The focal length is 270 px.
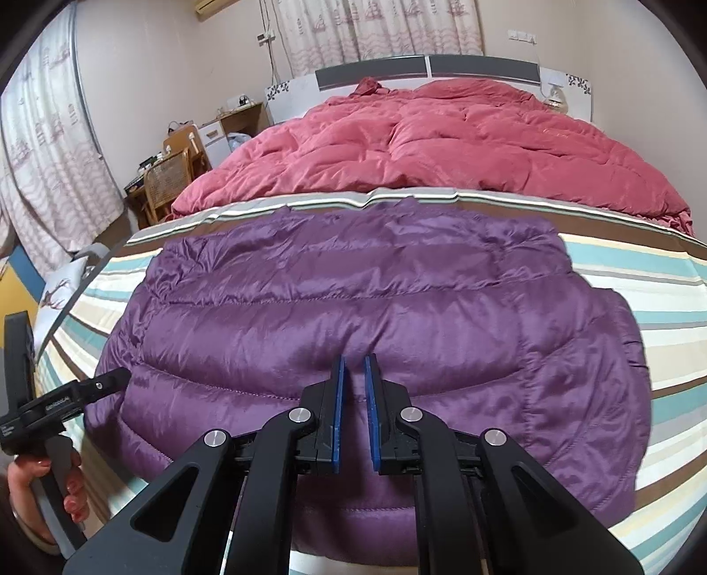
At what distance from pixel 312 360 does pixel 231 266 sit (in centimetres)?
12.5

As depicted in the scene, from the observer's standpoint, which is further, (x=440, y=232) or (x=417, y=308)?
(x=440, y=232)

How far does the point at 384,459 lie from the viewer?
2.51 inches

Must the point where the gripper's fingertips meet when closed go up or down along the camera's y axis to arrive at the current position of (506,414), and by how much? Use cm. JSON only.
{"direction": "down", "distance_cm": 2.2}

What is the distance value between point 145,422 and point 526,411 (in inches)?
9.06

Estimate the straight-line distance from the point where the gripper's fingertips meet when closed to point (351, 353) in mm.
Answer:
9

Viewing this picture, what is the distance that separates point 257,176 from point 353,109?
2.906 feet

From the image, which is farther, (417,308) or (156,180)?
(156,180)

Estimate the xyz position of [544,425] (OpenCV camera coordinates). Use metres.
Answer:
(0.096, 0.066, 0.101)

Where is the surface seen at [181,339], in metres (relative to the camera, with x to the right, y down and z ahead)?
(-0.116, 0.030, 0.153)

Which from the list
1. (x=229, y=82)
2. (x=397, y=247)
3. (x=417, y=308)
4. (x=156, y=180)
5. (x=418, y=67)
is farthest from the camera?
(x=229, y=82)

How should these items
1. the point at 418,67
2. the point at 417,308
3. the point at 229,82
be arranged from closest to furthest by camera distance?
1. the point at 417,308
2. the point at 418,67
3. the point at 229,82

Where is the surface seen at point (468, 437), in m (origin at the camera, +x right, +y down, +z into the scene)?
(0.034, 0.043, 0.069)

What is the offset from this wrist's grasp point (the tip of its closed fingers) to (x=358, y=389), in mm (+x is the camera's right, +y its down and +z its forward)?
(1, 7, -9)

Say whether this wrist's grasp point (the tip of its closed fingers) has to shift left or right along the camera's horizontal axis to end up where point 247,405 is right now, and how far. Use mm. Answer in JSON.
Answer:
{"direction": "left", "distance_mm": 57}

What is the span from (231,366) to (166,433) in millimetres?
66

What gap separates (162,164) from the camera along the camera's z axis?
44.25 inches

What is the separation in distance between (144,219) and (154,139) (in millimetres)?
700

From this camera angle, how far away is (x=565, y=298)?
136mm

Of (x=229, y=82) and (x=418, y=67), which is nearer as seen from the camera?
(x=418, y=67)

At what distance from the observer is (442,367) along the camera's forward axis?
12.4 cm

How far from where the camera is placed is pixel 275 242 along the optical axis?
0.228 metres

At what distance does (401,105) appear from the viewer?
117.6cm

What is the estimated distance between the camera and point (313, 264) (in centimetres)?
17.9

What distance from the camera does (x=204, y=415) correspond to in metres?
0.122

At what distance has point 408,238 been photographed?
19.7cm

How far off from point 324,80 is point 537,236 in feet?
7.787
